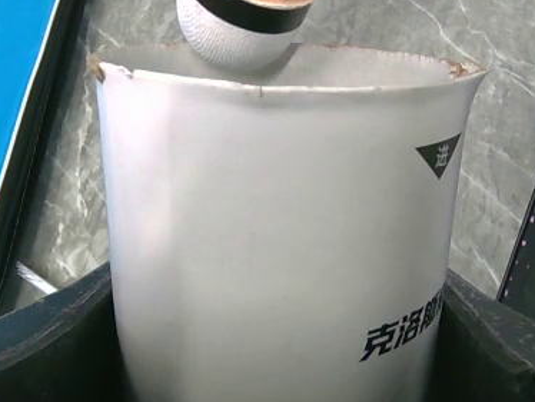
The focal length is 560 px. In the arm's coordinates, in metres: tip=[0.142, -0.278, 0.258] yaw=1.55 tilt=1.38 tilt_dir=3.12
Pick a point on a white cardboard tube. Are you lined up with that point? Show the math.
White cardboard tube: pixel (279, 199)
Spot straight below the gripper: (305, 399)
Gap right in the picture ≈ 0.003 m
Gap up in the picture ≈ -0.023 m (measured in the arm's xy plane; from this camera angle, the point appears above the landing spot)
Picture right, in the arm's axes = (cos(yaw), sin(yaw)) = (cos(1.55), sin(1.55)) = (0.021, 1.000)
Picture up, in the arm's axes = (-sin(yaw), cos(yaw)) = (-1.000, 0.021)
Move = gap right × picture right + gap up × picture up = 0.003 × (0.021, 1.000) + (-0.023) × (-1.000, 0.021) = (0.023, 0.003) m
Target = tip + move = (0.142, -0.278) + (0.023, 0.003) = (0.165, -0.275) m
Distance to move = √(0.023² + 0.003²) = 0.023 m
Lined up (within 0.02 m)? 0.023 ≥ 0.02, so no
